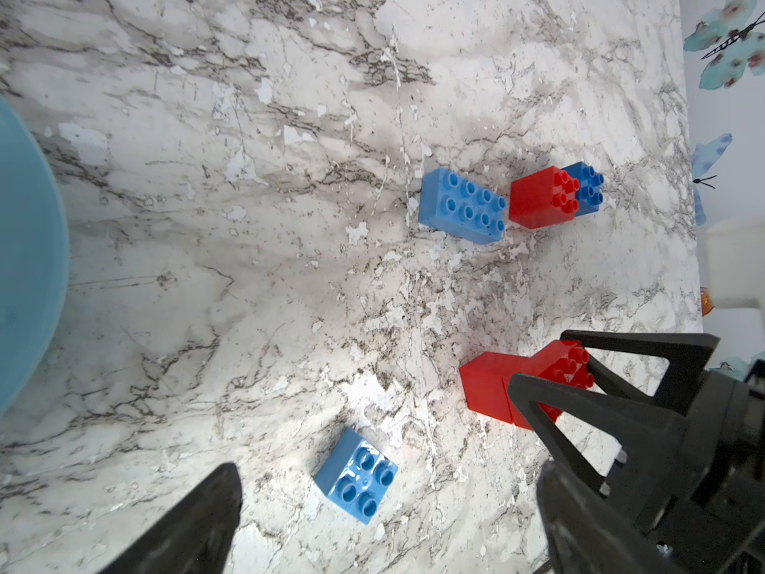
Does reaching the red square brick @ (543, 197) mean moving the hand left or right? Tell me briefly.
Right.

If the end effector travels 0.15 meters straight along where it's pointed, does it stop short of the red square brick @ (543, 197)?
Yes.

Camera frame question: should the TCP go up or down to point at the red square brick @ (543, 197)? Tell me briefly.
Go up to aim at the red square brick @ (543, 197).

